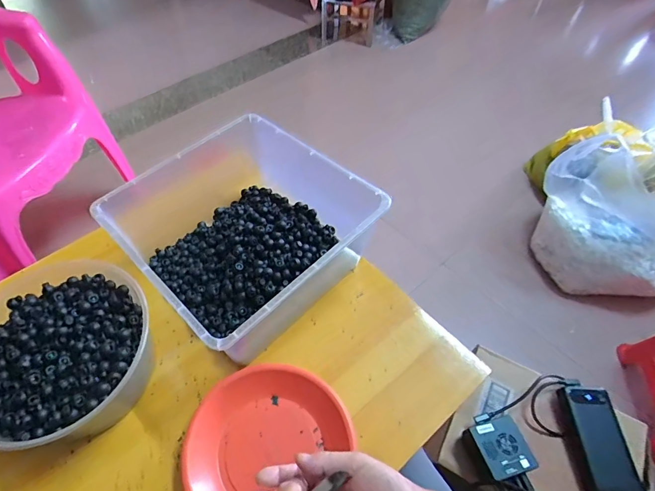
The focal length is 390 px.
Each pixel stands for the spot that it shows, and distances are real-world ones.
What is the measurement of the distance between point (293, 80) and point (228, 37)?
0.49 m

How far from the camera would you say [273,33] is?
1903 millimetres

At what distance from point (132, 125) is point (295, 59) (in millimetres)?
815

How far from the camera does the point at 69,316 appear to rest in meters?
0.47

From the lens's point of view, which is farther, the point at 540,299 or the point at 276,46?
the point at 276,46

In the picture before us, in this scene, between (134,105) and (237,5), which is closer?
(134,105)

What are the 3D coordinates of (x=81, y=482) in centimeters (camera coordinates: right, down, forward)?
(-29.1, 28.0, 43.8)

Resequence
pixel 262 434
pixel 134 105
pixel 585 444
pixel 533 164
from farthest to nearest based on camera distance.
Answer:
1. pixel 134 105
2. pixel 533 164
3. pixel 585 444
4. pixel 262 434

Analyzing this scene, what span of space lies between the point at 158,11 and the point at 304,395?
2.55 meters

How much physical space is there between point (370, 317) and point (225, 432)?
0.807 feet

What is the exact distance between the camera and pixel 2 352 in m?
0.44

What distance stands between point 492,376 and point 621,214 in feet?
1.88

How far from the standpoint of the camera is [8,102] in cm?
101.6

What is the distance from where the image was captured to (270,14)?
186.0cm

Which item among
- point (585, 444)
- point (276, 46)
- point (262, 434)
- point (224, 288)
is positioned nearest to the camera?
point (262, 434)

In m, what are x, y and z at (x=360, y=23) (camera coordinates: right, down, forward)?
(0.152, -1.054, 1.874)

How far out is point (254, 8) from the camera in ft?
6.17

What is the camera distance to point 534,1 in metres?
2.09

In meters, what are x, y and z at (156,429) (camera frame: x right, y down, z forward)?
(-0.215, 0.231, 0.474)

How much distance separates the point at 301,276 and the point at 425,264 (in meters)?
0.81

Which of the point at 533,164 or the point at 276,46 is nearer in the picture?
the point at 533,164

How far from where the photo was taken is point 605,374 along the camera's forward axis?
99.6 centimetres

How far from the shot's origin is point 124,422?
1.569 ft
